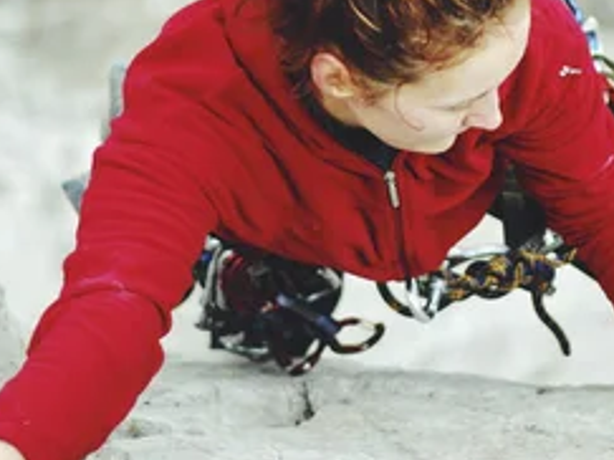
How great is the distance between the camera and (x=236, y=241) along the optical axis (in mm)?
1909

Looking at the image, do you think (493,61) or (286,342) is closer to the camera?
(493,61)

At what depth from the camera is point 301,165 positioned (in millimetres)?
1667

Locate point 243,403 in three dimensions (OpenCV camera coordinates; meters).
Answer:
(-0.09, 0.25, 2.02)

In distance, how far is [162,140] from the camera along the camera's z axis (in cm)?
156

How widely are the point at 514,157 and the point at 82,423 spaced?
701mm

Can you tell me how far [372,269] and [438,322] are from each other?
5.58 feet

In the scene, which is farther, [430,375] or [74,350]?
[430,375]

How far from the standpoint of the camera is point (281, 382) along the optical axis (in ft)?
6.98

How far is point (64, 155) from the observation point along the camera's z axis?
4.20m

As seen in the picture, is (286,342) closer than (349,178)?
No

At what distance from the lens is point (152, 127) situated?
1.56 metres

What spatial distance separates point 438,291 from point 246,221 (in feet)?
1.09

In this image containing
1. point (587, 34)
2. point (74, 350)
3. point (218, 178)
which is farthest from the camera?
point (587, 34)

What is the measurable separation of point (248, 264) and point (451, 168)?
1.58ft

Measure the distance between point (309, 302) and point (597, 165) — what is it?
544 millimetres

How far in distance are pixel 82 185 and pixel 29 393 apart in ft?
3.12

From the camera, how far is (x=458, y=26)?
1.40m

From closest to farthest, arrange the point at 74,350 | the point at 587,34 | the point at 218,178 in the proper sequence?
the point at 74,350, the point at 218,178, the point at 587,34

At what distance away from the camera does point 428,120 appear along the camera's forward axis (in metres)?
1.49

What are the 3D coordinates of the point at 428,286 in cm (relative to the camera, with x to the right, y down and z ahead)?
(17, 8, 192)

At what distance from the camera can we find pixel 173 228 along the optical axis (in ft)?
4.99

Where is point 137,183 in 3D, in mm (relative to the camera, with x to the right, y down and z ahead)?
(-182, -51, 1527)
